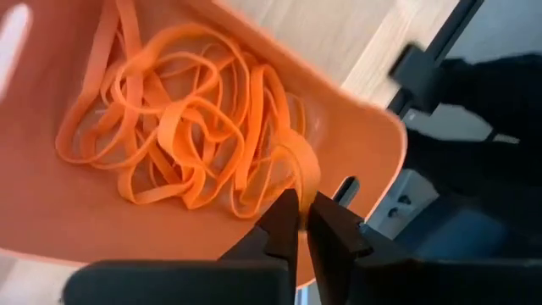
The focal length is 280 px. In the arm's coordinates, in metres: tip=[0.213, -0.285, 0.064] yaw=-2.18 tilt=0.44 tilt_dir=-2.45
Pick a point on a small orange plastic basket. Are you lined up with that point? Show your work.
Small orange plastic basket: at (70, 224)
Going straight down, the gripper lands at: (256, 154)
Gap right in the picture ≈ -0.084 m
Gap up in the picture ≈ -0.004 m
Picture right, in the arm's axes = (cos(yaw), sin(yaw)) = (cos(-2.18), sin(-2.18)) = (-0.572, -0.820)
Picture up, in the arm's axes = (-sin(yaw), cos(yaw)) = (0.820, -0.572)
Move = gap right × picture right + gap up × picture up = -0.084 × (-0.572, -0.820) + (-0.004) × (0.820, -0.572) = (0.045, 0.071) m
Goal = tip + move = (0.213, -0.285) + (0.045, 0.071) = (0.258, -0.214) m
Distance to move = √(0.045² + 0.071²) = 0.084 m
Lined up (within 0.02 m)? 0.084 ≥ 0.02, so no
